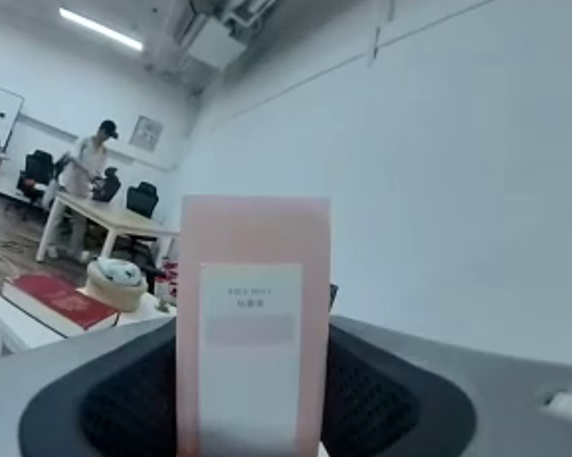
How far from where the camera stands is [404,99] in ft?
3.79

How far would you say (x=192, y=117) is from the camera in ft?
18.35

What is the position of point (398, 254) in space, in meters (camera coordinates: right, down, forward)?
(0.384, 0.095, 1.028)

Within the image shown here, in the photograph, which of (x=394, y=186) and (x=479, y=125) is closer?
(x=479, y=125)

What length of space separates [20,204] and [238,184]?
4.59 m

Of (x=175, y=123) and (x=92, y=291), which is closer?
(x=92, y=291)

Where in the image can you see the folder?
(250,386)

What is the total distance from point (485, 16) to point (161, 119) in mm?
5590

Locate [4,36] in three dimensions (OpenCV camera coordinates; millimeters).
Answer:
(-4952, -3172, 3205)

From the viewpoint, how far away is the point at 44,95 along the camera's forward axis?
155.06 inches

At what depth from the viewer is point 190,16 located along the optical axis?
2683 mm

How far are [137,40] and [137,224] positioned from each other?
277.0cm

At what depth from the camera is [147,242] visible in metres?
4.80

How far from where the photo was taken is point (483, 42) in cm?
85.6

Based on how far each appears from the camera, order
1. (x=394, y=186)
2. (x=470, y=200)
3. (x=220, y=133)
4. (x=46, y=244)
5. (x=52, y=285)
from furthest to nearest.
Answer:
(x=220, y=133) > (x=46, y=244) > (x=394, y=186) > (x=470, y=200) > (x=52, y=285)

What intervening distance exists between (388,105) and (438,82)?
0.822ft

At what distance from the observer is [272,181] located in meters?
1.98

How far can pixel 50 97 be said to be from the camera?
4.01 metres
